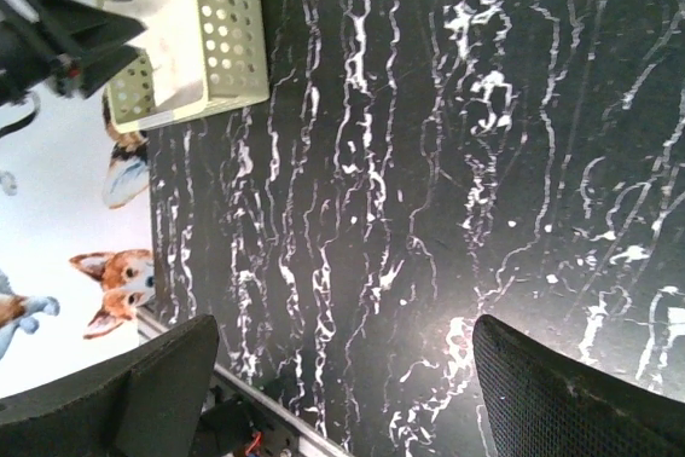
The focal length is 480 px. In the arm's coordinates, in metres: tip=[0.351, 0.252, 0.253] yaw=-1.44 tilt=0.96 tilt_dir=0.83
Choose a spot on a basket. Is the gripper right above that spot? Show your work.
Basket: at (227, 4)
Where the gripper would land: (583, 244)
Offset right in the image ≈ -0.317 m
Offset up in the image ≈ 0.203 m
Image right, in the arm's axes = (cos(yaw), sin(yaw)) = (cos(-1.44), sin(-1.44)) = (0.130, -0.991)
Image up, in the arm's axes = (-sin(yaw), cos(yaw)) = (0.991, 0.130)
Move = offset right × image right + offset up × image up = -0.317 × (0.130, -0.991) + 0.203 × (0.991, 0.130) = (0.160, 0.341) m
New position = tip + move = (0.351, 0.252) + (0.160, 0.341) = (0.511, 0.593) m
Distance to move = √(0.160² + 0.341²) = 0.377 m
Lined up (within 0.02 m)? 0.377 ≥ 0.02, so no
